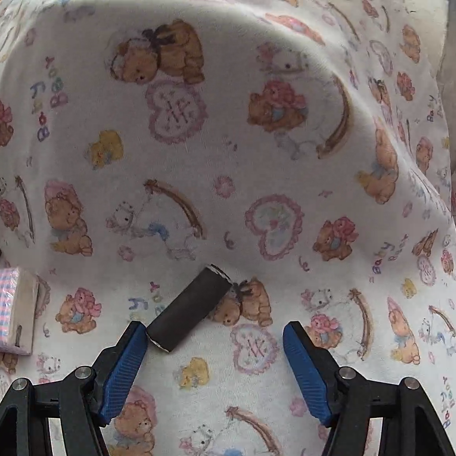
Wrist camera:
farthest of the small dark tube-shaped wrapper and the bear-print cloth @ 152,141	the small dark tube-shaped wrapper
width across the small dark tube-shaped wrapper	1.7 centimeters
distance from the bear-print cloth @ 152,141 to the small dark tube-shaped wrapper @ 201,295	7.7 centimeters
